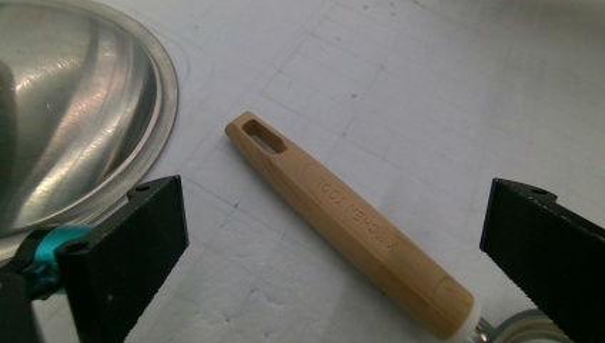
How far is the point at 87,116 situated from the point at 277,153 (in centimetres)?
8.5

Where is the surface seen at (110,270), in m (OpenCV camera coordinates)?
(-0.036, 0.019, 0.059)

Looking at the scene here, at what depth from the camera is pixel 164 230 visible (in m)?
0.078

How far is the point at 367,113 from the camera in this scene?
0.170 meters

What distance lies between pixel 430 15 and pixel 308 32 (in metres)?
0.099

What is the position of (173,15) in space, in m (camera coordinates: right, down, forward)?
(-0.076, -0.093, 0.183)

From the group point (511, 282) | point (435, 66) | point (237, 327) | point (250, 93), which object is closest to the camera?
point (237, 327)

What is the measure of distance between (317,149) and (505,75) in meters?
0.150

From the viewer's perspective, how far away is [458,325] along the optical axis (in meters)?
0.103

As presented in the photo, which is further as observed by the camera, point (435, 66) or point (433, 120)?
point (435, 66)

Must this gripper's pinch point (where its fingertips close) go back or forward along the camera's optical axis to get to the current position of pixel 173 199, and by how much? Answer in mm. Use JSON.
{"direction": "back", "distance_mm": 29}

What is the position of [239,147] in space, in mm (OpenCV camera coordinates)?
(-27, -10, 136)

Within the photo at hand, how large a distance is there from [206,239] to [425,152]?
0.382 ft

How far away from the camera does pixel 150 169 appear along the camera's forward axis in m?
0.129

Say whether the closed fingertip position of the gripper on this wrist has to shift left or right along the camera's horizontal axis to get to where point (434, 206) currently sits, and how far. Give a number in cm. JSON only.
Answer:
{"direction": "right", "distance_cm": 5.2}

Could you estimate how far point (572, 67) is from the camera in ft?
0.716

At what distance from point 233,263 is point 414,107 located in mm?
131

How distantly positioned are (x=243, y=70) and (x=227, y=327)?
127mm

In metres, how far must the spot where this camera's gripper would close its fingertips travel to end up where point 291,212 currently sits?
0.026

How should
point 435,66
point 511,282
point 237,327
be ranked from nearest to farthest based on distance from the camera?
point 237,327 → point 511,282 → point 435,66

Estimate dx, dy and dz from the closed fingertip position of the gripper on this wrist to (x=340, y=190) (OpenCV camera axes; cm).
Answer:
(0.5, 0.1, 0.8)

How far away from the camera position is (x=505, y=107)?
18.9cm

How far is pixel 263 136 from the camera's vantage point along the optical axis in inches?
5.41

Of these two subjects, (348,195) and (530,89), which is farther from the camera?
(530,89)

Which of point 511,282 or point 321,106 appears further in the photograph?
point 321,106

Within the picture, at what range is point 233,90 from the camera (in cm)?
16.1

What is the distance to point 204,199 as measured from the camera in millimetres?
127
